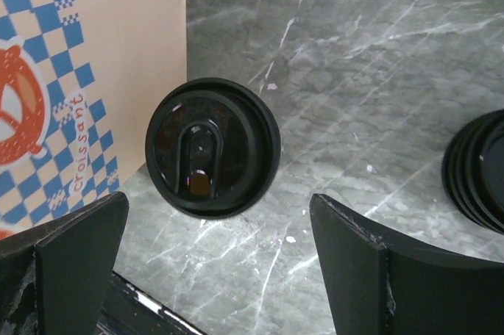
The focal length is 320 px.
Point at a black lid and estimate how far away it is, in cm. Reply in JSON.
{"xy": [213, 142], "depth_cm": 18.6}
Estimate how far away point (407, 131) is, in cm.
26.2
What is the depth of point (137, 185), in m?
0.345
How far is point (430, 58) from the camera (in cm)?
25.4
